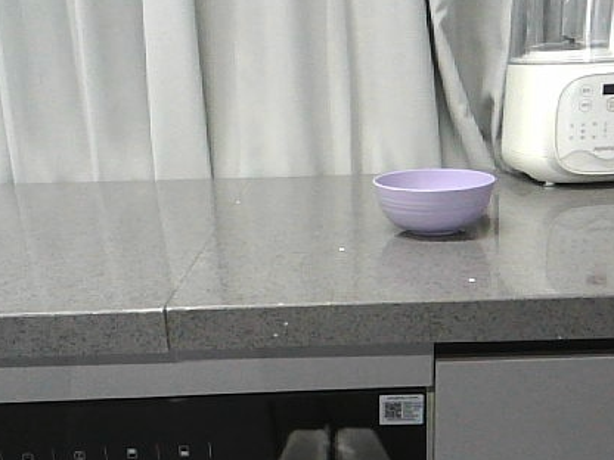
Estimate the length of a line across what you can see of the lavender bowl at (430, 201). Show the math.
Actual size ≈ 11.6 cm
Edges: (380, 201), (489, 201)
Size in pixels = 489 − 380 = 109 px
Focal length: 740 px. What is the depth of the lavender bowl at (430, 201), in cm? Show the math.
Distance = focal length × actual size / size in pixels = 740 × 11.6 / 109 = 78.8 cm
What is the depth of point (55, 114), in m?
1.206
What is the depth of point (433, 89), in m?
1.185
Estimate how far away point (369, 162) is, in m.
1.235
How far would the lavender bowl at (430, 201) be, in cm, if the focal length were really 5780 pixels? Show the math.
Distance = focal length × actual size / size in pixels = 5780 × 11.6 / 109 = 615.1 cm
